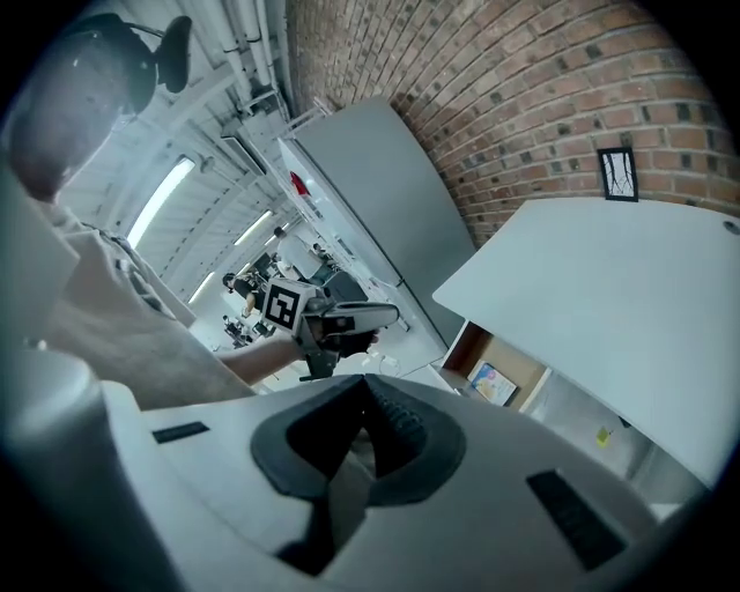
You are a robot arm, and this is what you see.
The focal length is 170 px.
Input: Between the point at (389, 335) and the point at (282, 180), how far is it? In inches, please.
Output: It's about 62.6 in.
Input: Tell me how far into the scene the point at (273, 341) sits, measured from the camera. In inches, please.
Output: It's 10.5 in away.
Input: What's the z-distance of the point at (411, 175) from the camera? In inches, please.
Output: About 28.8 in from the camera.
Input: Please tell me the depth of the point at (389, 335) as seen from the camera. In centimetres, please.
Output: Looks like 168.0 cm.
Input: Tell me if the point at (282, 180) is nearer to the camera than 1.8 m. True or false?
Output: True
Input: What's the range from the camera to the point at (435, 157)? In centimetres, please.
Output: That's 77.0 cm.
